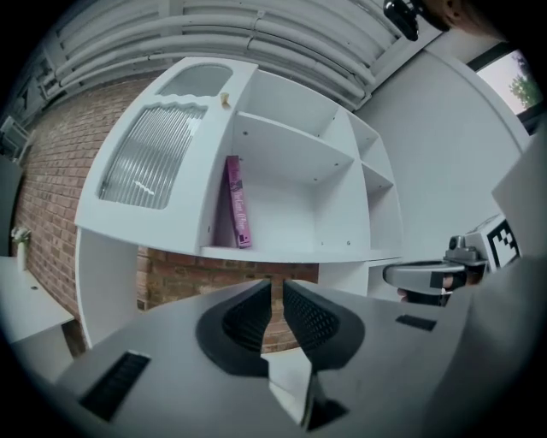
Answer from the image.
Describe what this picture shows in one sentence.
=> A fisheye view past dark gripper fingers shows a white cabinet with a ribbed-glass door and open shelves, holding a pink book-like item, in a room with brick walls.
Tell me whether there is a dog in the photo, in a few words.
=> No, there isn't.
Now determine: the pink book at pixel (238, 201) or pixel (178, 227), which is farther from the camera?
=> pink book at pixel (238, 201)
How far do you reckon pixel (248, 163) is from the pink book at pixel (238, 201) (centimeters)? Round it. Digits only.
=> 22
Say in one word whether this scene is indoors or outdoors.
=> Indoors
